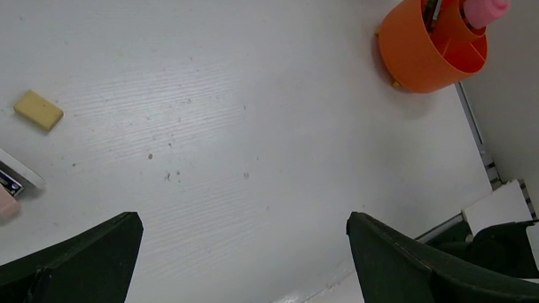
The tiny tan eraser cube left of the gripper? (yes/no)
Yes
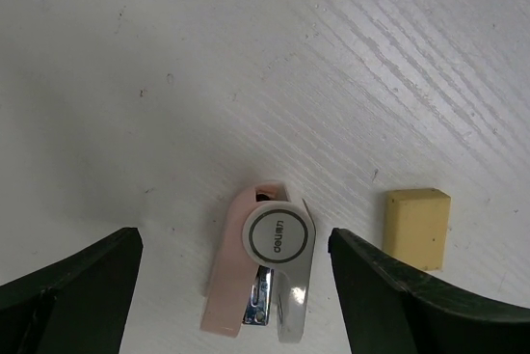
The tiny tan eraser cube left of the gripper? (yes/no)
No
